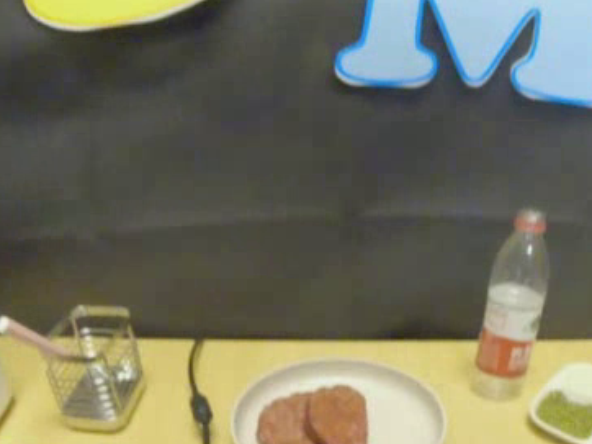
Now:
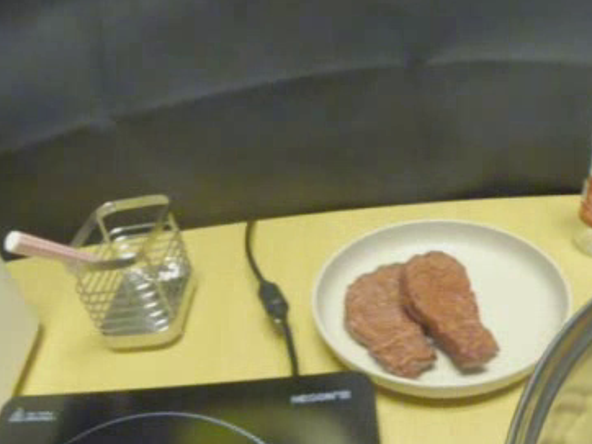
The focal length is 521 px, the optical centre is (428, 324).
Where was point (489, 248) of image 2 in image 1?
[388, 385]
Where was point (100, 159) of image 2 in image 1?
[80, 266]
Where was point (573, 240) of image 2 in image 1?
[470, 382]
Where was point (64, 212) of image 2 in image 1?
[46, 307]
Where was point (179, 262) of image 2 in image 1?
[132, 367]
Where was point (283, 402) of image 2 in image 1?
out of view
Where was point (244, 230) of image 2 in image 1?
[191, 347]
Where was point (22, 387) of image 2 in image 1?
out of view
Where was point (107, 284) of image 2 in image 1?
[72, 374]
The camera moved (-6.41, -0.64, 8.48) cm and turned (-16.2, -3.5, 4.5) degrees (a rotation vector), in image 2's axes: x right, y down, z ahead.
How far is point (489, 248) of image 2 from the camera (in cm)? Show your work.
Same point in image 1: (388, 385)
Lens distortion: too large to triangulate
Estimated depth ~ 47.6 cm
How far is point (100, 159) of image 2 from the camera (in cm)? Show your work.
Same point in image 1: (80, 266)
Lens distortion: too large to triangulate
Estimated depth ~ 44.5 cm
